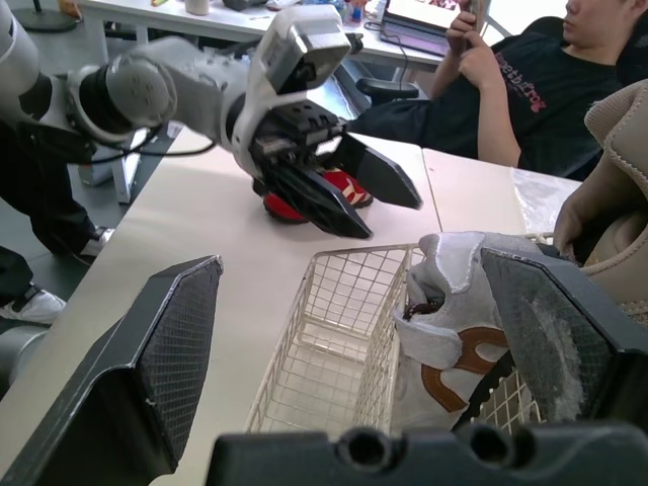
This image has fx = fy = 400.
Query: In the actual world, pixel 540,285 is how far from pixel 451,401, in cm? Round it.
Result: approximately 14 centimetres
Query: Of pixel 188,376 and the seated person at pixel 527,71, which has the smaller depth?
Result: pixel 188,376
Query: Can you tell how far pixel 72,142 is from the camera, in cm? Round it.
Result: approximately 35 centimetres
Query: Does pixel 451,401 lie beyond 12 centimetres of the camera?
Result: yes
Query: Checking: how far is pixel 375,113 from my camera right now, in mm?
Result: approximately 1144 millimetres
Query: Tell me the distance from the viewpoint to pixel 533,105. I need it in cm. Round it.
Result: approximately 88 centimetres
